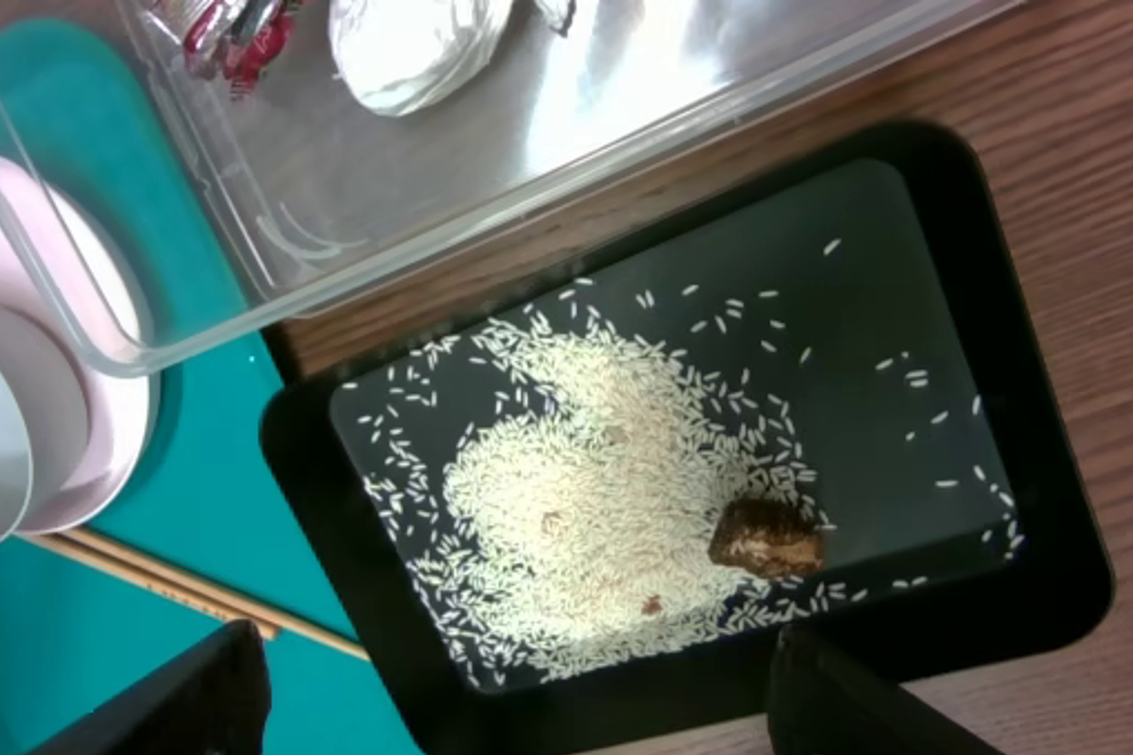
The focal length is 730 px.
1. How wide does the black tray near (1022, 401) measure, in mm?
274 mm
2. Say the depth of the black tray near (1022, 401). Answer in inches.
9.5 in
